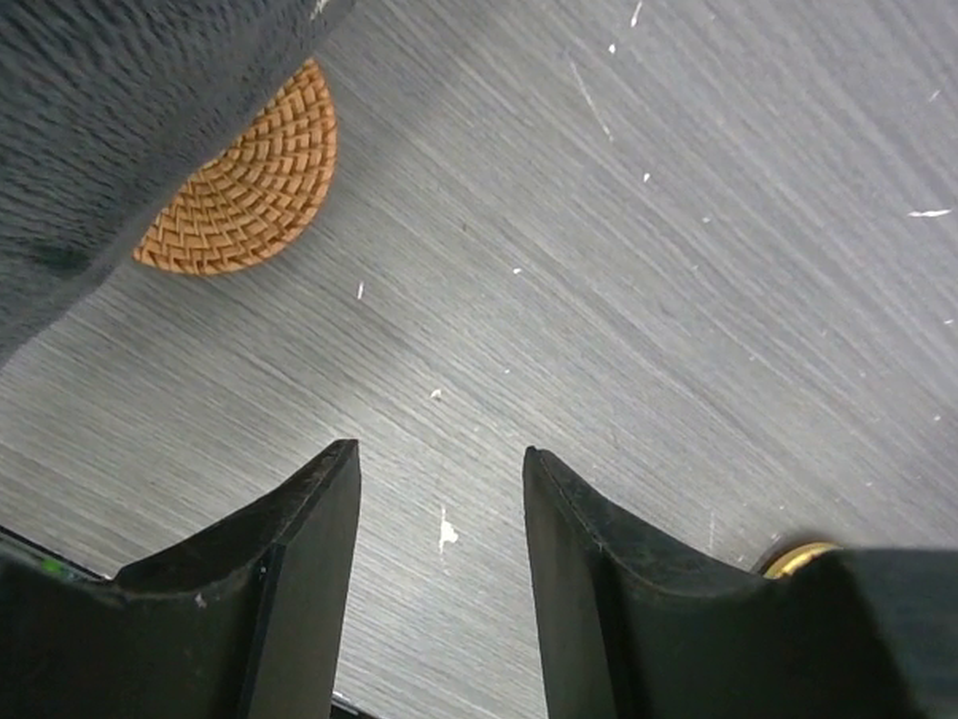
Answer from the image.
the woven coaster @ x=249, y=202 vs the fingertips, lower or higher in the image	higher
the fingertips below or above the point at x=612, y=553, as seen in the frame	above
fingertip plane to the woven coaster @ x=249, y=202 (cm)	12.8
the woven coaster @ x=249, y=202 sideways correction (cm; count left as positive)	7.7
